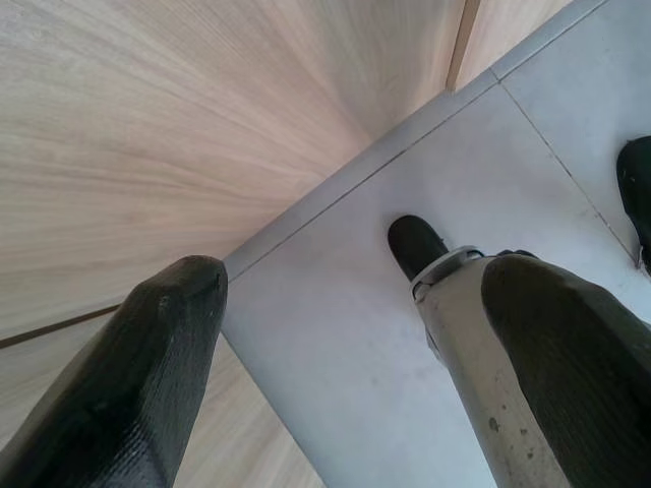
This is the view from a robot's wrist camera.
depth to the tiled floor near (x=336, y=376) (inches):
26.4
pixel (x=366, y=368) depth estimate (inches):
26.0
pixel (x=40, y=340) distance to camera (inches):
15.6
